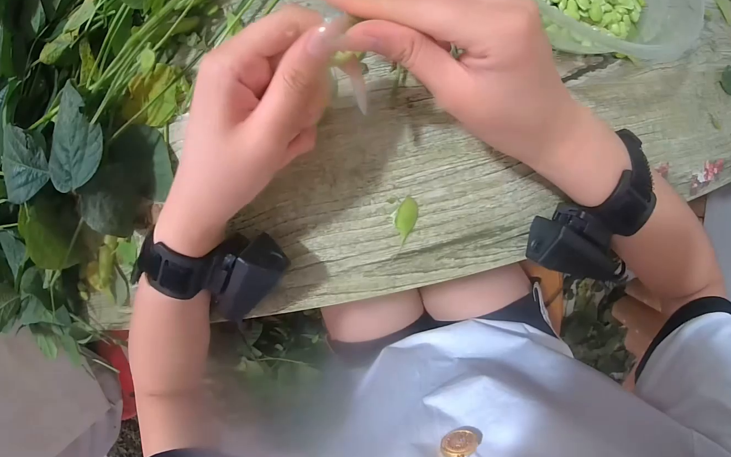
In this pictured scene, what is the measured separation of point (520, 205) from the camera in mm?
222

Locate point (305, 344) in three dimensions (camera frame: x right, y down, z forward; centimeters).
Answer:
(-17.3, 33.8, 93.8)

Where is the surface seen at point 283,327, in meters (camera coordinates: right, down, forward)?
(-0.237, 0.289, 0.935)

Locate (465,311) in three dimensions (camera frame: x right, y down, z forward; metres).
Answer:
(0.132, 0.111, 0.426)

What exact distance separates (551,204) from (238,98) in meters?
0.212

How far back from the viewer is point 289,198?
0.241 m

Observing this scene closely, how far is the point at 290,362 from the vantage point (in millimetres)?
928

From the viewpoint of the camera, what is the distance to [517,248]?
22.9 cm

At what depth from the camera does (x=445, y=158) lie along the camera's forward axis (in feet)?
0.728

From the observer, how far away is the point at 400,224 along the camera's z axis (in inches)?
9.07

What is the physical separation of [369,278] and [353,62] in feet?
0.489

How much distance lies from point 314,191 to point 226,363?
849 millimetres

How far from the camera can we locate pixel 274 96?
140 mm

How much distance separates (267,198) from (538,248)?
19.6 cm

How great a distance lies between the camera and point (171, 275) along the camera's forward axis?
0.596 feet

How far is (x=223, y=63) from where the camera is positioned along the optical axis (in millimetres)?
128
